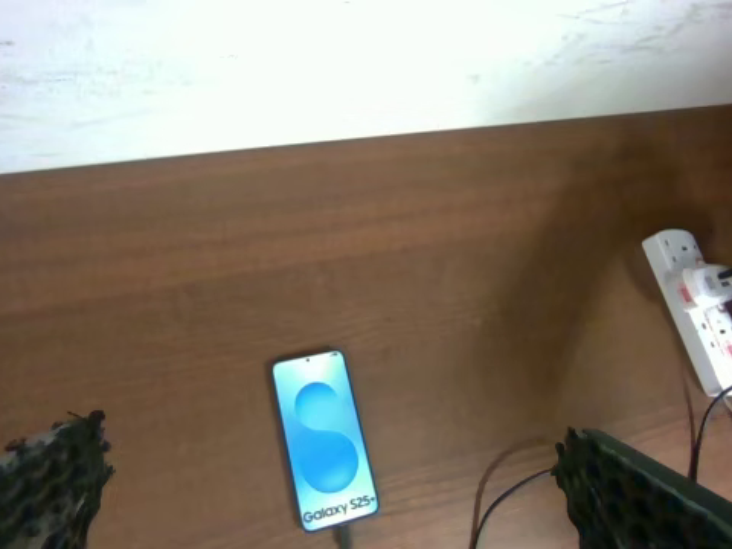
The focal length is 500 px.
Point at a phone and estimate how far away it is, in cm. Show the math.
Location: (313, 388)
Edges: (287, 448), (360, 433)
Apparent size = √((360 - 287)² + (448 - 433)²) = 75 px
True size ≈ 7.2 cm
Depth = focal length × true size / apparent size = 500 × 7.2 / 75 = 48.0 cm
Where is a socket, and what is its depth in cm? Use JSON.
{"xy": [715, 348], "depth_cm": 58.3}
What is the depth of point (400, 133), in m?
0.628
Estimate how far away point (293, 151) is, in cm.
58.8
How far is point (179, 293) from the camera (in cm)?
50.4
